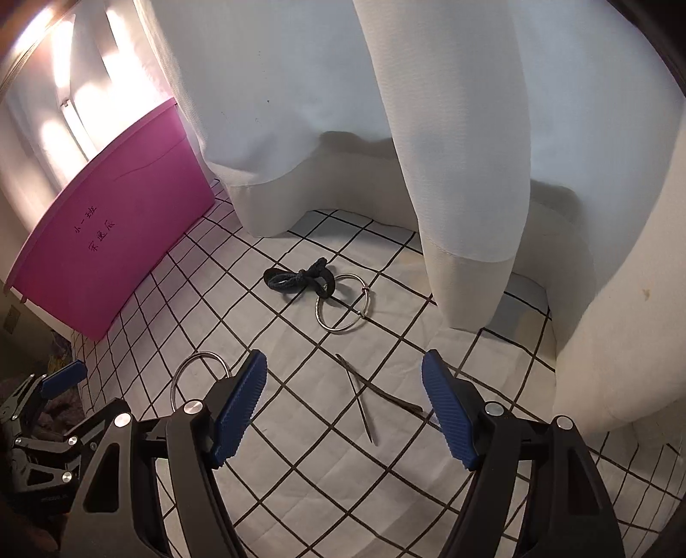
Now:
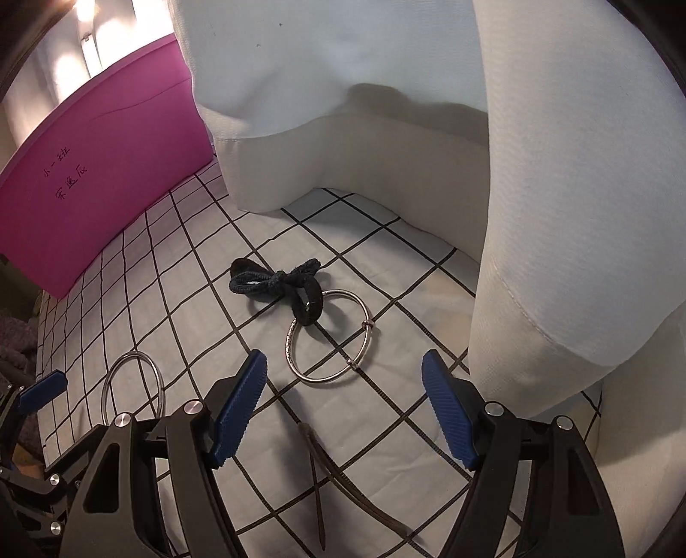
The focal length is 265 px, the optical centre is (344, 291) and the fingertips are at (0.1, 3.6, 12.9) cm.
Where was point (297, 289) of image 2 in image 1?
[316, 279]
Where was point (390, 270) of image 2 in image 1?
[373, 255]
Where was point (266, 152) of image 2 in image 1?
[271, 192]
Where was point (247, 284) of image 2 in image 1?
[280, 283]
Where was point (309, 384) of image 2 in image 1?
[337, 333]
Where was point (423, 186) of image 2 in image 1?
[383, 196]
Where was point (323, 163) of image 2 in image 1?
[311, 193]
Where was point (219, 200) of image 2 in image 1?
[235, 233]
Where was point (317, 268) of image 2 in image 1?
[325, 263]
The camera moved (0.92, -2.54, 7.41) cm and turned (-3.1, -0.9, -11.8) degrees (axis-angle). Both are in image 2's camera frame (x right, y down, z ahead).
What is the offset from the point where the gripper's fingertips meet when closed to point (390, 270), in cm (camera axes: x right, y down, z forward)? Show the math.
Same point in image 1: (373, 255)
Lens distortion: small
Corrected for the turn = (373, 255) rotated by (3.1, 0.9, 11.8) degrees = (386, 248)
Shift in y = 248 - 270 = -22 px
Pixels from centre = 248 - 291 = -43 px
Depth = (focal length * move down - pixels from centre * move ahead) / shift = (265 * (-2.54) - (-43) * 7.41) / (-22) = (-673.1 - (-318.63)) / (-22) = -354.47 / (-22) = 16.1 cm
Right of the camera = (x - centre x) * depth / focal length = (390 - 344) * 16.1 / 265 = 2.8 cm
Down from the camera = (y - centre y) * depth / focal length = (270 - 291) * 16.1 / 265 = -1.3 cm
Offset = (right, down, depth) - fingertips = (2.8, -1.3, 16.1) - (0.1, 3.6, 12.9) = (2.7, -4.9, 3.2) cm
If I closed now, would that point be between the fingertips? no
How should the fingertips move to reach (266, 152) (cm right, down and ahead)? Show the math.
Same point in image 1: (271, 192)
Lens distortion: too large to triangulate
Depth by eye: about 15.4 cm
Right of the camera: about -5.2 cm
Down from the camera: about -9.3 cm
Offset = (right, down, depth) - fingertips = (-5.2, -9.3, 15.4) - (0.1, 3.6, 12.9) = (-5.3, -12.9, 2.5) cm
If I closed now, would that point be between the fingertips? no
